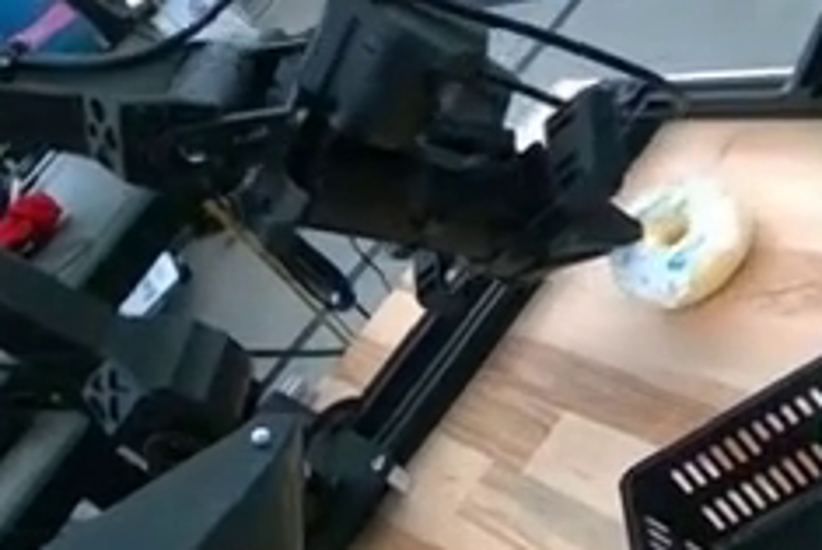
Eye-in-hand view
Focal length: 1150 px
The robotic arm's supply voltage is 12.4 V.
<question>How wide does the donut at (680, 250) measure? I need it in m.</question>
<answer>0.060 m</answer>
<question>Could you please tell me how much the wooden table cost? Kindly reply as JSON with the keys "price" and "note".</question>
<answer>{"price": null, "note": "The price can't be told from the photo."}</answer>
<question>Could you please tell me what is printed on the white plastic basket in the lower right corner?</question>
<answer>The basket is black, not white.</answer>
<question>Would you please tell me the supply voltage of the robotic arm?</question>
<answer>It is 12.4 V.</answer>
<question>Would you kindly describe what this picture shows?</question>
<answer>A black robotic arm reaches toward a ring-shaped, donut-like item with pale icing on a wooden surface, with a slotted container in the lower right corner.</answer>
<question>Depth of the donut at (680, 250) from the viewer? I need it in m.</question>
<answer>0.644 m</answer>
